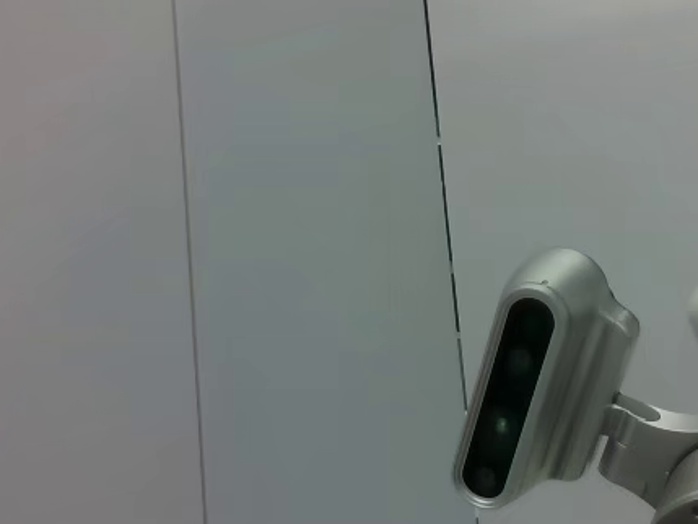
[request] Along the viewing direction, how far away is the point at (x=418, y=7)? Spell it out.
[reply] nine hundred sixty-four millimetres
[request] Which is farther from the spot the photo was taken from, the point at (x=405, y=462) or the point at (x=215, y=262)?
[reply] the point at (x=405, y=462)
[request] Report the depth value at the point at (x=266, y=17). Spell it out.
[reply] seven hundred seventy-four millimetres
